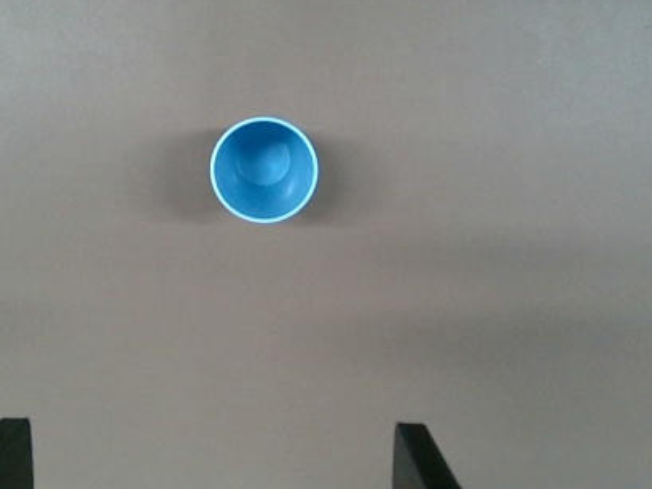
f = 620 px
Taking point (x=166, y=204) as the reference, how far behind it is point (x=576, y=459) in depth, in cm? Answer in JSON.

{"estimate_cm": 9.9}

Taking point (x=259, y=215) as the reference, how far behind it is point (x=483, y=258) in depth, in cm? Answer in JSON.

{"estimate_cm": 10.9}

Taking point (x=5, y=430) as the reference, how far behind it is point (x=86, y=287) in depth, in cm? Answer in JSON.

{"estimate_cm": 42.5}

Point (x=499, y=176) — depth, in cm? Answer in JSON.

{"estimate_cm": 57.4}

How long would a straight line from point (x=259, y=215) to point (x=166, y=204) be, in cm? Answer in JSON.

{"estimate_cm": 11.5}

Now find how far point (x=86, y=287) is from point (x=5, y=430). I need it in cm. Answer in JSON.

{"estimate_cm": 45.1}

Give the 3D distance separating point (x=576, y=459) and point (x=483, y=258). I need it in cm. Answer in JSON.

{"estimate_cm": 23.1}

